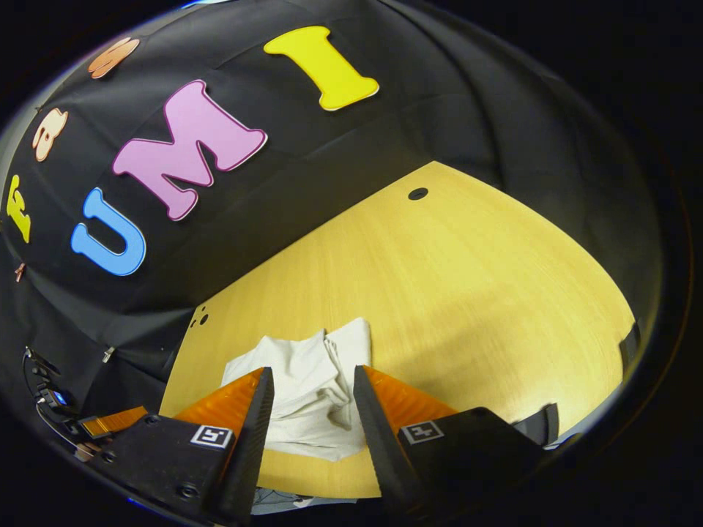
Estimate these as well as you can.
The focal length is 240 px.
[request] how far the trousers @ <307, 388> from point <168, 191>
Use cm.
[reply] 63.3 centimeters
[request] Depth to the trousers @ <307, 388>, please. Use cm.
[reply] 31.1 centimeters
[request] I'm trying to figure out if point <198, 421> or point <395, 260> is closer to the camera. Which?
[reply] Point <198, 421>
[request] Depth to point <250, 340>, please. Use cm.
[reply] 53.0 centimeters
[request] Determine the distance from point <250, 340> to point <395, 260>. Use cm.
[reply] 41.9 centimeters
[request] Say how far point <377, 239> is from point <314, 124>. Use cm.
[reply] 37.1 centimeters
